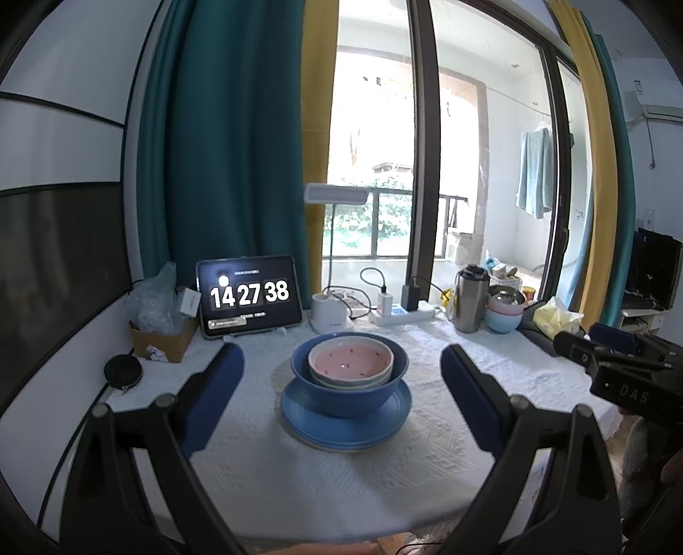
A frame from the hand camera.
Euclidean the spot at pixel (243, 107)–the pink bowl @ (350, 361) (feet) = 2.0
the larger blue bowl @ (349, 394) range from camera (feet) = 0.9
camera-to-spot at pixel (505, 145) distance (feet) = 6.7
